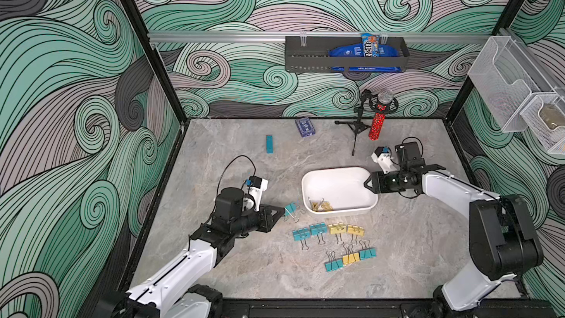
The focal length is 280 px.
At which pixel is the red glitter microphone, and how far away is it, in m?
(386, 95), 0.922 m
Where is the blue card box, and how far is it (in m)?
(306, 128), 1.180 m
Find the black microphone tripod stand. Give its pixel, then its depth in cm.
(366, 101), 102.5 cm
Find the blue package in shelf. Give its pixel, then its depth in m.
(356, 49), 0.938 m
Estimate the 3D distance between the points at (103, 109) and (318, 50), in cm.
67.7
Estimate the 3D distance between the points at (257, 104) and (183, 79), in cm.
31.1
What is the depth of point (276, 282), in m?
0.811
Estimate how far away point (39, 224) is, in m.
0.598
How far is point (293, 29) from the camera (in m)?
0.983
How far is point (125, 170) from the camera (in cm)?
89.1
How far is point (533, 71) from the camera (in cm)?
79.9
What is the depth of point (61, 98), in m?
0.655
